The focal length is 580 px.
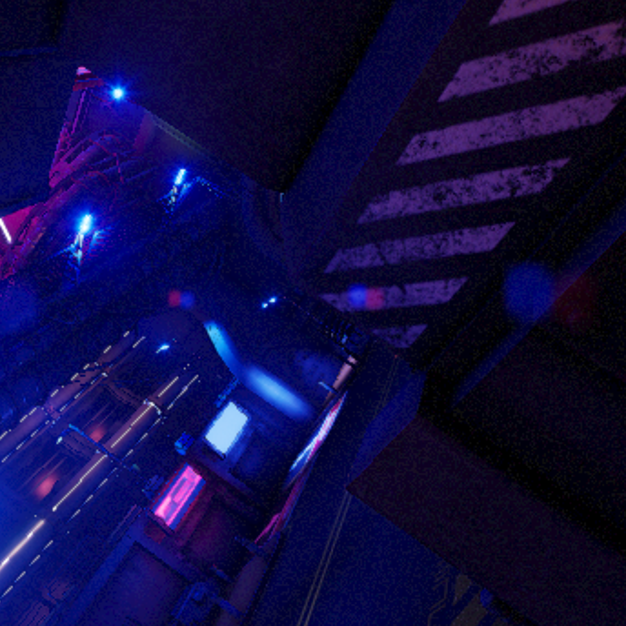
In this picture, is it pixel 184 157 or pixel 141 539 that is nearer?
pixel 141 539

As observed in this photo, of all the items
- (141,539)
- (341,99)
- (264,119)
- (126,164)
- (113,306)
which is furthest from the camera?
(126,164)

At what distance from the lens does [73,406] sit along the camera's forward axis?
33.7 m

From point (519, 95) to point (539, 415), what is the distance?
5.10 feet

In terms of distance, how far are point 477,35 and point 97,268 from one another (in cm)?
2414

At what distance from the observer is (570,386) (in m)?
2.93

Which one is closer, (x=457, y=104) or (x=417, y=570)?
(x=457, y=104)

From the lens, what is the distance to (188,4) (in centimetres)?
339

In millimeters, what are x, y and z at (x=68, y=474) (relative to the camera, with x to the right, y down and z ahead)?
(-13568, 8853, 31196)

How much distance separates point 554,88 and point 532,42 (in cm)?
22

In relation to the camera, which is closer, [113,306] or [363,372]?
[113,306]

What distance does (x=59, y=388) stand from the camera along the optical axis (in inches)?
1315

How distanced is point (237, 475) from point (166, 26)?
94.1 ft

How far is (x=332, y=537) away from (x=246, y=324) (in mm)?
21470

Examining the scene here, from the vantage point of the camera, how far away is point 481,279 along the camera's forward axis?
3.21 meters

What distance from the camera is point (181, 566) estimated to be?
24.1 m

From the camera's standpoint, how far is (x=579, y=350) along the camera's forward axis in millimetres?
2740

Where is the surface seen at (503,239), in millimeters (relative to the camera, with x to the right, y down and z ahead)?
(959, -382, 3079)

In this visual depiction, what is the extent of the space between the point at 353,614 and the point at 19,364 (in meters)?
15.7

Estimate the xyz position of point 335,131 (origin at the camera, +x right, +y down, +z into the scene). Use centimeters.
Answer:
(12, -104, 333)

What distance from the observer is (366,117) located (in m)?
3.12

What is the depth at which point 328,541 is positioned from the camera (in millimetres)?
15177

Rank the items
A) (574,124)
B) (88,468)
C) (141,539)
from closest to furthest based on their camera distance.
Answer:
(574,124), (141,539), (88,468)
